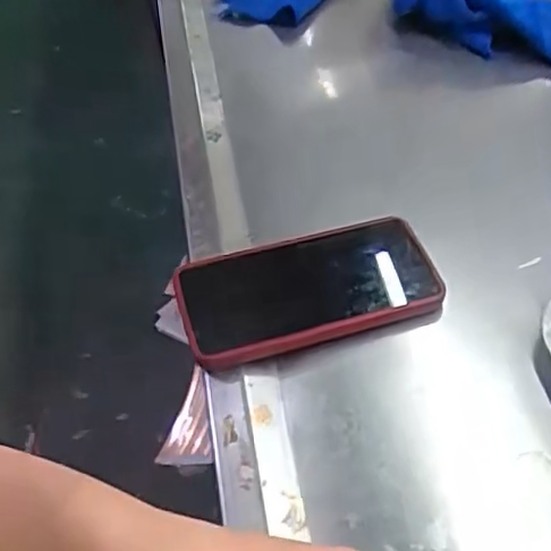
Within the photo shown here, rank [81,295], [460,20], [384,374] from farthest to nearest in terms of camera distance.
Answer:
[81,295] > [460,20] > [384,374]

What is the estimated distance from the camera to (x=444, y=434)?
0.400 meters

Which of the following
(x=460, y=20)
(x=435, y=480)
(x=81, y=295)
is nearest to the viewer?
(x=435, y=480)

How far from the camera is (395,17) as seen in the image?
722 mm

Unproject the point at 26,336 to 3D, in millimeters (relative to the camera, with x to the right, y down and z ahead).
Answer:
(-508, 125, 1467)

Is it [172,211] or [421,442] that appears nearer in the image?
[421,442]

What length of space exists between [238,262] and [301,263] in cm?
4.2

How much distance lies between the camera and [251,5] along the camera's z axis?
0.728 m

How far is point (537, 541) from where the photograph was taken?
1.179ft

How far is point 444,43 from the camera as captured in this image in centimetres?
70.1

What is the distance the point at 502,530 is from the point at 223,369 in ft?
0.601

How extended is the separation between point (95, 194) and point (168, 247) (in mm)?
218

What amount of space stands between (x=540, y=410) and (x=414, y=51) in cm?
44.1

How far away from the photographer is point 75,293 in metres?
1.477

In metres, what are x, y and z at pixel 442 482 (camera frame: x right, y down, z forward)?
(0.092, 0.114, 0.381)

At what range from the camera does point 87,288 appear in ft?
4.839

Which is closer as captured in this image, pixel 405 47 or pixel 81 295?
pixel 405 47

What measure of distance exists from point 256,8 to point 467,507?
1.813 feet

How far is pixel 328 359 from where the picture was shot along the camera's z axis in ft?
1.456

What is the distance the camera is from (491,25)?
0.667 meters

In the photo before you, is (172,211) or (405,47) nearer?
(405,47)

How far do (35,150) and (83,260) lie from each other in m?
0.314

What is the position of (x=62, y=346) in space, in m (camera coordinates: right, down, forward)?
(-0.424, 0.143, 1.430)
